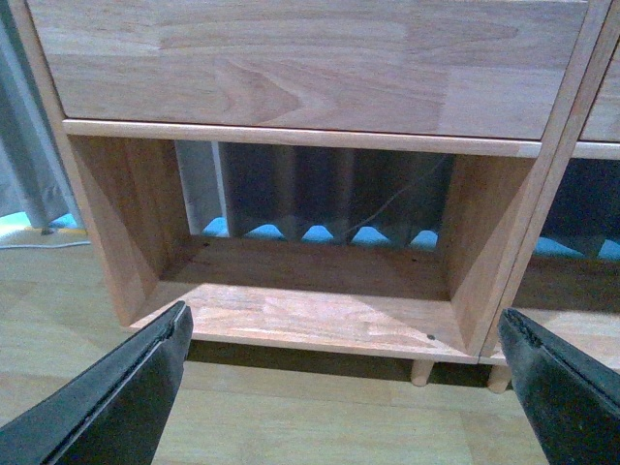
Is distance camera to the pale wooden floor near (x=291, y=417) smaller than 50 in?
yep
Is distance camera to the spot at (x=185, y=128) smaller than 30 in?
yep
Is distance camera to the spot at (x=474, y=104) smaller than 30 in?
yep
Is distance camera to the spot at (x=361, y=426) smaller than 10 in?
nope
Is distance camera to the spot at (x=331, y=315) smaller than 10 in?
nope
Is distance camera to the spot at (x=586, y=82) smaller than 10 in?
nope
